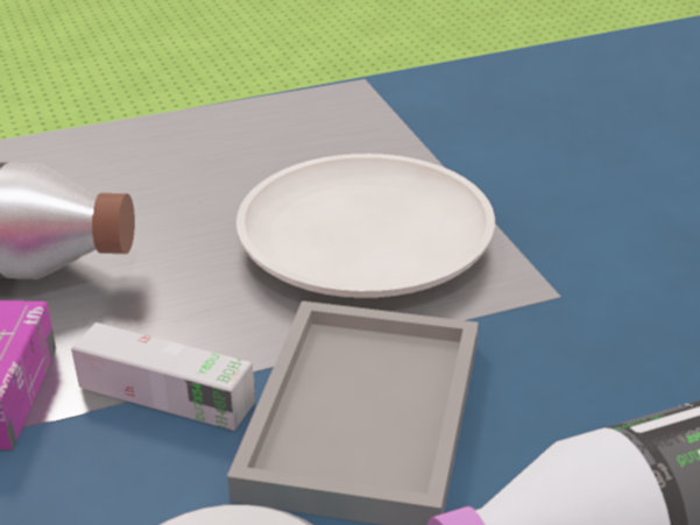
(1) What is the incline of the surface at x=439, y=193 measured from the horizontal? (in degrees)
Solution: Around 24°.
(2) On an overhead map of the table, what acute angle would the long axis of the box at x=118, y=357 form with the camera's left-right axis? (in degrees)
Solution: Around 22°.
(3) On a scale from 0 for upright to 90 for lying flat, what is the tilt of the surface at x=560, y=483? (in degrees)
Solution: Around 67°.
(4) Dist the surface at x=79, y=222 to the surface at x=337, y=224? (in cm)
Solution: Around 13.5 cm.
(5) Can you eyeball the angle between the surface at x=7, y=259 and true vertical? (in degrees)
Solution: Around 8°.
